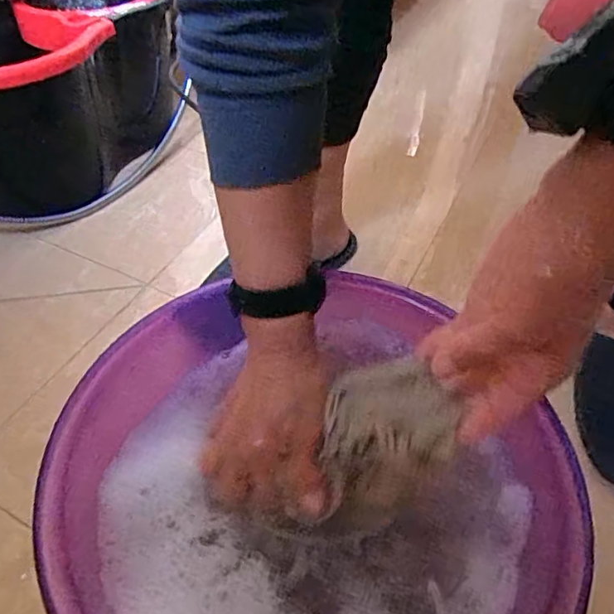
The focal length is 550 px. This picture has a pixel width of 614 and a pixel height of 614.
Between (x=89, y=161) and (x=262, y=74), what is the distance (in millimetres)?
540

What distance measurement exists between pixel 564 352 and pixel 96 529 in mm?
344

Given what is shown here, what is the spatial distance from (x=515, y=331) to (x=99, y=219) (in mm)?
640

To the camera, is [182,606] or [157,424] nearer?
[182,606]

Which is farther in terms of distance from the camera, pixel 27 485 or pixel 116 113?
pixel 116 113

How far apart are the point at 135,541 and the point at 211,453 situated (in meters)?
0.08

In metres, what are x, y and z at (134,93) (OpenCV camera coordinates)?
(-0.260, -0.322, 0.810)

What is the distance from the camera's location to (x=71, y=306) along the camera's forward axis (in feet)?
2.18

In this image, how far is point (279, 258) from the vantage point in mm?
367

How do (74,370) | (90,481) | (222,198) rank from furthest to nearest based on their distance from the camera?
1. (74,370)
2. (90,481)
3. (222,198)

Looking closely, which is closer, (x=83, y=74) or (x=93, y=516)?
(x=93, y=516)

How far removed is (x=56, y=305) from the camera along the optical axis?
66.4cm

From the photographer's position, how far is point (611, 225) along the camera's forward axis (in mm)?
274

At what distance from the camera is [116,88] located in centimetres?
77.0

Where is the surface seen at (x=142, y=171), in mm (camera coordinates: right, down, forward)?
(-256, -211, 834)

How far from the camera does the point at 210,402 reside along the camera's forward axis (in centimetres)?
51.0

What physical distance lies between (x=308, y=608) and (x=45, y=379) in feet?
1.21

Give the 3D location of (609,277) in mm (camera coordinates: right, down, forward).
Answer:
(150, -15, 280)

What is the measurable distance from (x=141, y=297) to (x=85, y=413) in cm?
28.5

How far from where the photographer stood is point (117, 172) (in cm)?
81.4

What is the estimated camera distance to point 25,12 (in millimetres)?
729

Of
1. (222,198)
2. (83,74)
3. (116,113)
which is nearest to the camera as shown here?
(222,198)

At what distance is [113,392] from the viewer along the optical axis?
0.44 m
